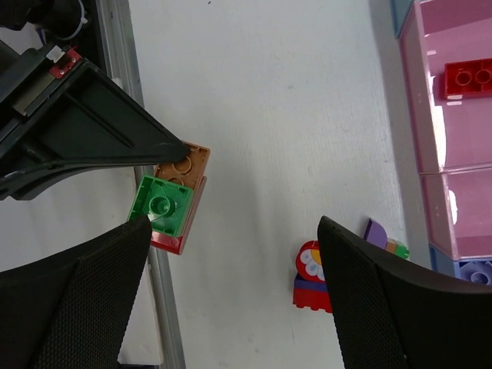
What is the lateral distance, with direction, from the gripper tips to the purple lego @ (374, 234)? Use mm.
right: 139 millimetres

The gripper needs to line up with the red lego @ (469, 78); what side-to-side move does that take? Use mm.
right: 220 millimetres

How far must the end effector move forward until its tips are level with the purple lego @ (374, 234)? Use mm.
approximately 78 millimetres

The red lego @ (469, 78): still ahead of the fingertips after they advance 100 millimetres in the direction they face?
yes

